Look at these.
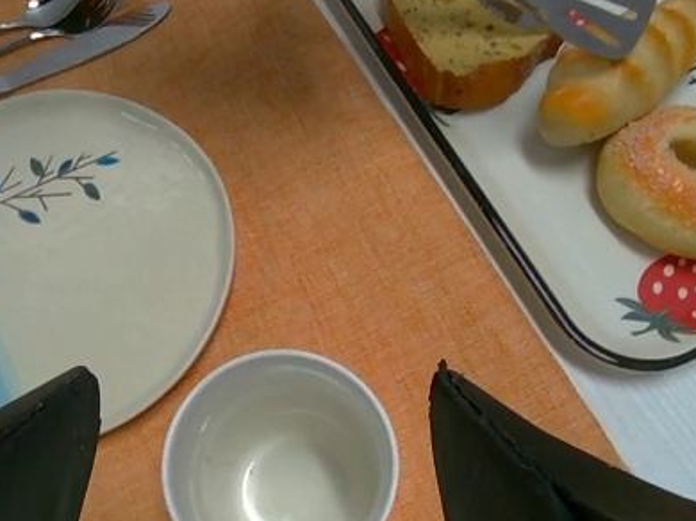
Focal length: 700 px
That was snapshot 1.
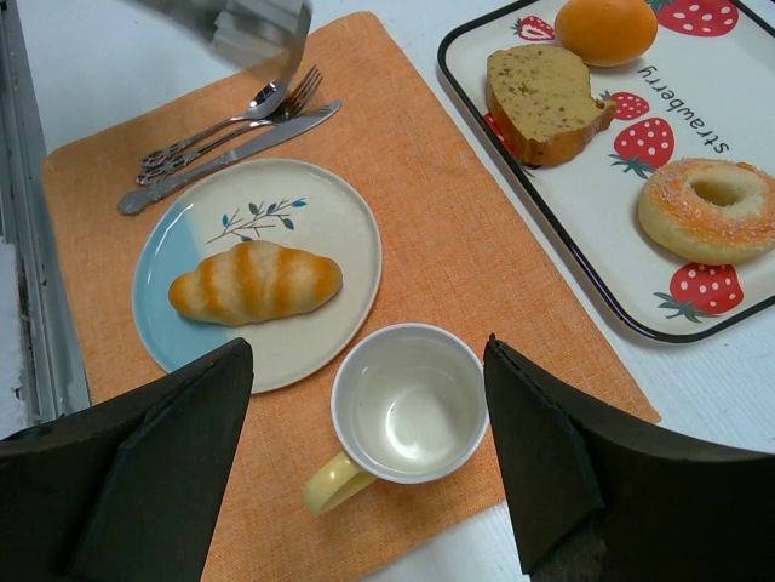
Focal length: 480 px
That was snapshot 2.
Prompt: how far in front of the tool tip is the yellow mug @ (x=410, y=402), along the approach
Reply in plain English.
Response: Something like 6.7 cm.

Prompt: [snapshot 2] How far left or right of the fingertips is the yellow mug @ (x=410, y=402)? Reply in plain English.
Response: 2.1 cm to the right, approximately.

